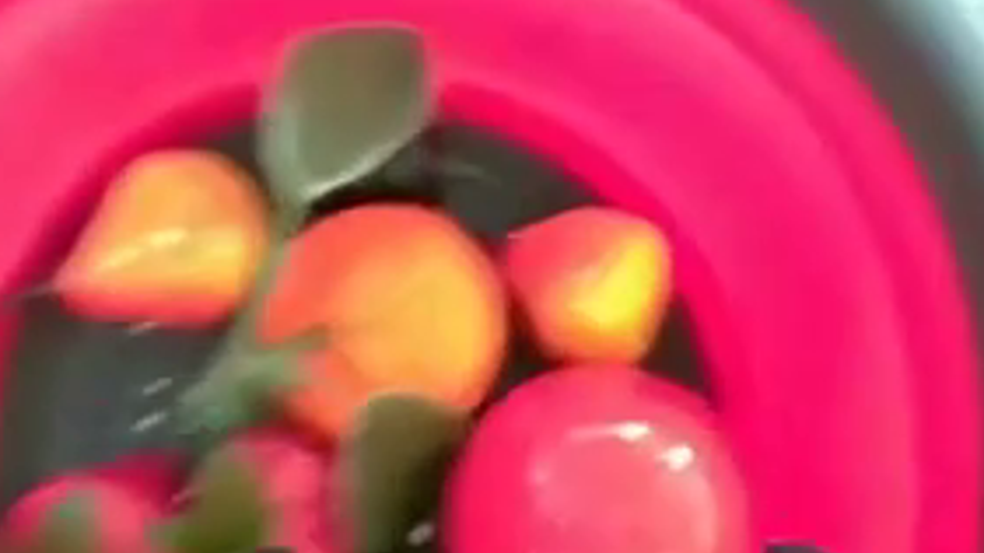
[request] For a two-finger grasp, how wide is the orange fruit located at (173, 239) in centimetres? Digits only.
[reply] 2.9
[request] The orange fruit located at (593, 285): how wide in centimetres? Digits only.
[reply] 3.0
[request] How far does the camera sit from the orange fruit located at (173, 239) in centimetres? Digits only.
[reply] 19.4
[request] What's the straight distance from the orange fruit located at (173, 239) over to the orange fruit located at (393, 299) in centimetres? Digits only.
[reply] 4.0
